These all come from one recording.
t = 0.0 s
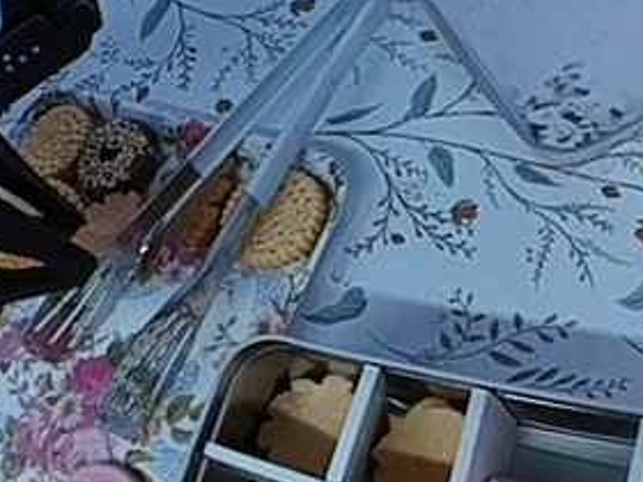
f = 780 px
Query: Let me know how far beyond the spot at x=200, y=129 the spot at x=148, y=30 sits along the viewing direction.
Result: 7.2 cm
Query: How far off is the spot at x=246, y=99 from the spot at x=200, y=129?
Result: 3.1 cm
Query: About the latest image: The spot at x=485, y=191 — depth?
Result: 32.8 cm
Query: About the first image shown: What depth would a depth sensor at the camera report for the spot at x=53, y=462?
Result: 32.8 cm
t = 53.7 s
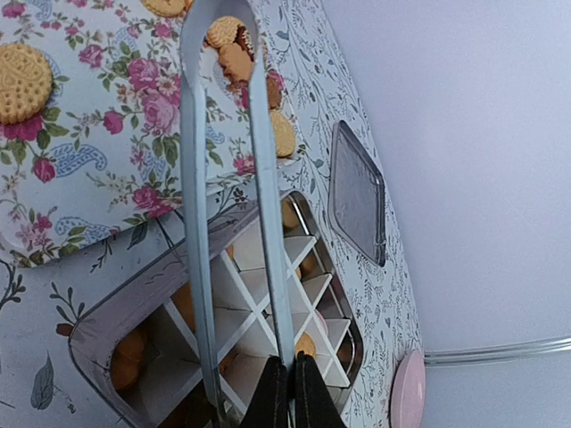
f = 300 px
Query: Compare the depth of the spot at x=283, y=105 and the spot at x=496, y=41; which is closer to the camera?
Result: the spot at x=283, y=105
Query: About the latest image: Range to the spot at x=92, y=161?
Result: 14.8 cm
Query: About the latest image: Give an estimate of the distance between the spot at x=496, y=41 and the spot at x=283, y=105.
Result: 46.5 cm
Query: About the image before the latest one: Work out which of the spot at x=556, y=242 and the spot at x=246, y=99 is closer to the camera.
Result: the spot at x=556, y=242
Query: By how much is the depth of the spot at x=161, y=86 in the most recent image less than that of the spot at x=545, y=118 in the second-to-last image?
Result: 13.7 cm
